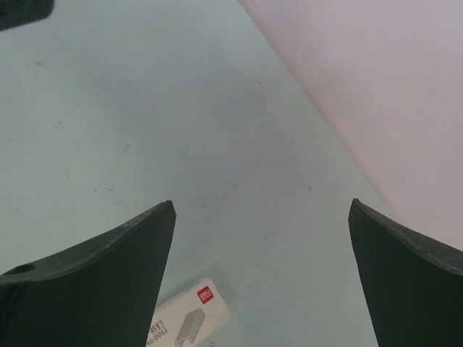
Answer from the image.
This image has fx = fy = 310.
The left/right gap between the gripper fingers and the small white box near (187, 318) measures 43 millimetres left.
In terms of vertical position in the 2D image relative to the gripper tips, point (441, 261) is further down.
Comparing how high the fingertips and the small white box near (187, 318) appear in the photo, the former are higher.
